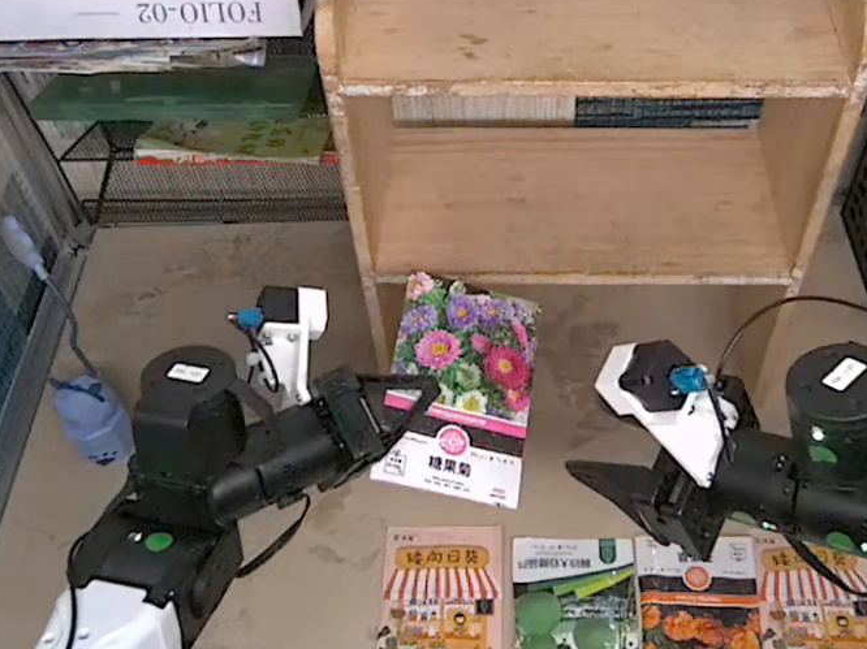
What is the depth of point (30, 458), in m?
1.027
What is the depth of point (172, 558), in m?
0.574
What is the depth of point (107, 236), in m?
1.222
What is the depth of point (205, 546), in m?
0.583
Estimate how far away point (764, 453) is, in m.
0.576
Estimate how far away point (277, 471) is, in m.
0.656
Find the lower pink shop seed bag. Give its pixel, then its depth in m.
(439, 636), 0.892 m
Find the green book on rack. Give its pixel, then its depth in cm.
(186, 109), 95.3 cm
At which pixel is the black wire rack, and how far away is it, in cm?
(234, 128), 103.9 cm
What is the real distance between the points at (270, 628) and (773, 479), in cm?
53.4
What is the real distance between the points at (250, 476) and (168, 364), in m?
0.094
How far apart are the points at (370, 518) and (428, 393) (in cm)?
27.9
